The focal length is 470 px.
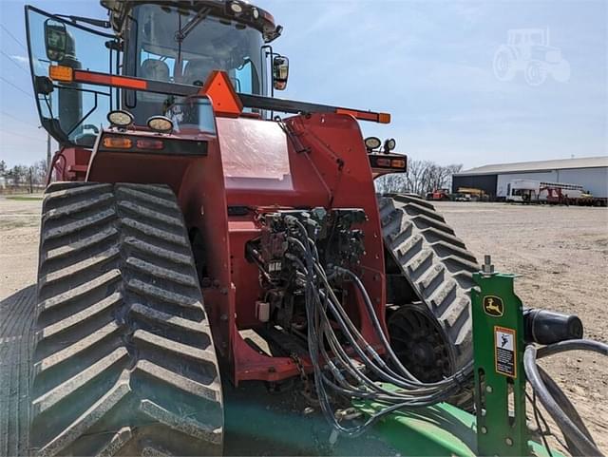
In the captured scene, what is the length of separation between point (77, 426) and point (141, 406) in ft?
0.76

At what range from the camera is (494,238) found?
1454cm

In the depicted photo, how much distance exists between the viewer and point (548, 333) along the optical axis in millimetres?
1704

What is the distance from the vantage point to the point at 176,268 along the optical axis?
235 centimetres

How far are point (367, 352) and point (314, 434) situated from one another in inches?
20.7

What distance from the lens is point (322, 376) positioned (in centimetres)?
247

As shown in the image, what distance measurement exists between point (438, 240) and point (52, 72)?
3.00m

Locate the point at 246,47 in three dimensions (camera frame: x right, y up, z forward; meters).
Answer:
(-0.61, 1.92, 4.92)

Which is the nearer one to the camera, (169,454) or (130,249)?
(169,454)

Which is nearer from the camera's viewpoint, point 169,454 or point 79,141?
point 169,454

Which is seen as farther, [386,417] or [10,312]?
[10,312]

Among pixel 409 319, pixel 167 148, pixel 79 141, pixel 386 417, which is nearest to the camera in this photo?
pixel 386 417

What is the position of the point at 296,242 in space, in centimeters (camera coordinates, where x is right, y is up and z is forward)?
(-4, -8, 254)

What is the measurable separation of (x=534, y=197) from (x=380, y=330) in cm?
5055

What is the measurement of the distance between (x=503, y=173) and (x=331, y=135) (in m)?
69.2

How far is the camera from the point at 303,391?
2.61 meters

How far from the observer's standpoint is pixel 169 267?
2344 millimetres

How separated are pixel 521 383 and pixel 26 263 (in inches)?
397

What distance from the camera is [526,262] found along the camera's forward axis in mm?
9836

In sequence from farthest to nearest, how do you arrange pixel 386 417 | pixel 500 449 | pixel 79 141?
pixel 79 141 > pixel 386 417 > pixel 500 449

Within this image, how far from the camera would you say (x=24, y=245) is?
1219 centimetres

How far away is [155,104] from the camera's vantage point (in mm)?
4434

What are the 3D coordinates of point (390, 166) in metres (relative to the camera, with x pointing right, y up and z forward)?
(0.71, 0.50, 3.78)
